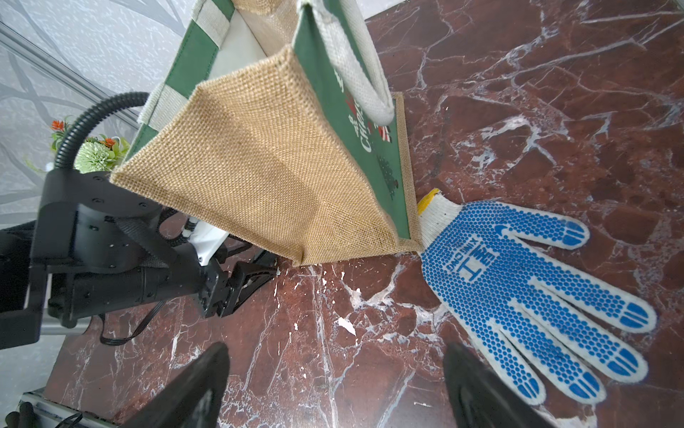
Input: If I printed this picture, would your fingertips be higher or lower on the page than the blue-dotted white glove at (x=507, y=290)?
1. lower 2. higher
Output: 1. lower
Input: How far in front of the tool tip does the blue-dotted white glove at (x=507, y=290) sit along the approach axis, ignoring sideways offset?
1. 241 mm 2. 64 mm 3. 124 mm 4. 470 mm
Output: 3. 124 mm
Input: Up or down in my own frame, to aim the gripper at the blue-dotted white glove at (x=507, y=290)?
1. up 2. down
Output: 2. down
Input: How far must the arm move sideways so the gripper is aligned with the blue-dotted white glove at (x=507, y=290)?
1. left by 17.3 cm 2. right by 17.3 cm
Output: 2. right by 17.3 cm
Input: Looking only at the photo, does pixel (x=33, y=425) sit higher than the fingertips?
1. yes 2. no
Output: 2. no
